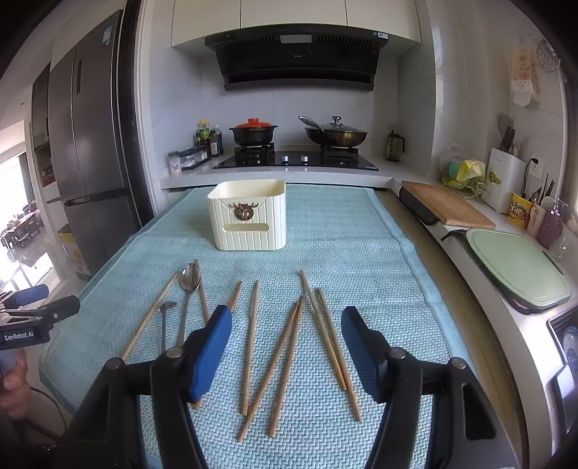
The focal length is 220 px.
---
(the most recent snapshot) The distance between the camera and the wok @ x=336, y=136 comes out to 90.1 centimeters.
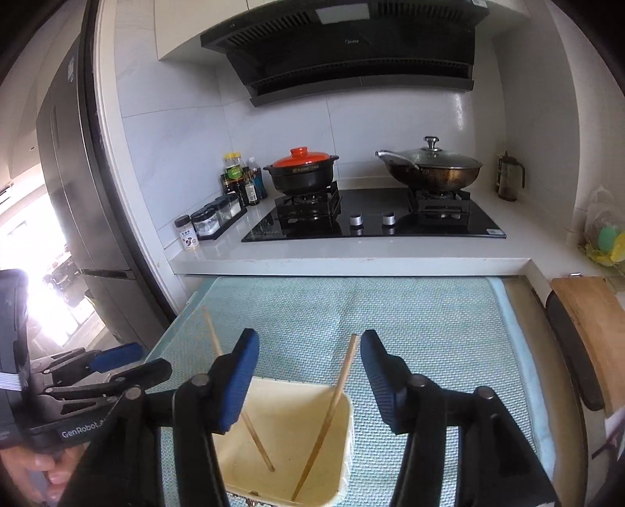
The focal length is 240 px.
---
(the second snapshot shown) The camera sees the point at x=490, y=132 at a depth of 66.3 centimeters.
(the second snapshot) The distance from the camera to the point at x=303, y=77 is 68.5 centimeters.
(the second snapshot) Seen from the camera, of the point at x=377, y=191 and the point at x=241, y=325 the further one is the point at x=377, y=191.
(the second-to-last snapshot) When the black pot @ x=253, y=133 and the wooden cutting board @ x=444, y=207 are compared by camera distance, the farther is the black pot.
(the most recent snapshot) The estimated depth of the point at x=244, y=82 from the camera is 69.4 centimeters.
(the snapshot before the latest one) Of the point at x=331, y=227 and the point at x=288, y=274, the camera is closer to the point at x=288, y=274.
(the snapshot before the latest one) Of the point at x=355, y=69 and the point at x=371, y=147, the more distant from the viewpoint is the point at x=371, y=147.
